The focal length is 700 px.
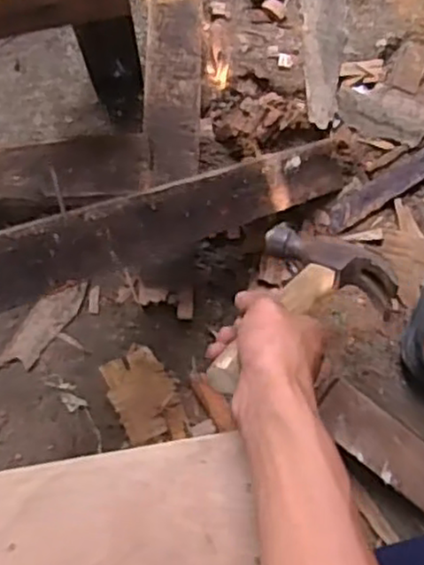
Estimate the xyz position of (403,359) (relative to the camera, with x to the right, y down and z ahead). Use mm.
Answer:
(205, 82, 757)

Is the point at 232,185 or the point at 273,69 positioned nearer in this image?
the point at 232,185

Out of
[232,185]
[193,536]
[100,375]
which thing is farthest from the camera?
[100,375]

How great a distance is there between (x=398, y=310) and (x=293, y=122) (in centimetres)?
24.4

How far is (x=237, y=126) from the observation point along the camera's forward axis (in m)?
0.796

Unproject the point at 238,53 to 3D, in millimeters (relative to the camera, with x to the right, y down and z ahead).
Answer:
(31, -266, 804)

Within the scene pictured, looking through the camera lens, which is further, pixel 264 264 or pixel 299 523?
pixel 264 264

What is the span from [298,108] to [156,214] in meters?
0.283

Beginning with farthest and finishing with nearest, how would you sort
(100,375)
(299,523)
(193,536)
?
(100,375)
(193,536)
(299,523)

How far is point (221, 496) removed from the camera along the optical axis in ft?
1.662

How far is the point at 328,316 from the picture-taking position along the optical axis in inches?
30.61

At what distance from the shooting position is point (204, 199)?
649 mm

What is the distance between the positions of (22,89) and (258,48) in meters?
0.280

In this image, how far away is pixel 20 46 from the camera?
2.674 feet

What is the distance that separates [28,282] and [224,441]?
18.8 centimetres

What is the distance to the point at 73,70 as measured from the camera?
31.72 inches

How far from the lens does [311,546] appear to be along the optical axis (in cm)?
37.8

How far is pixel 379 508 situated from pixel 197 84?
494mm

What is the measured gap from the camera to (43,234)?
53.2 centimetres

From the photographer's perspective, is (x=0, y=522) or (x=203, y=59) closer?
(x=0, y=522)

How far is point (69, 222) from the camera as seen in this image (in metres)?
0.550

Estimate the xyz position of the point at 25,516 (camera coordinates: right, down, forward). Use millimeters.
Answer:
(-138, 172, 511)

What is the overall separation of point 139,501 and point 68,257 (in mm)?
192
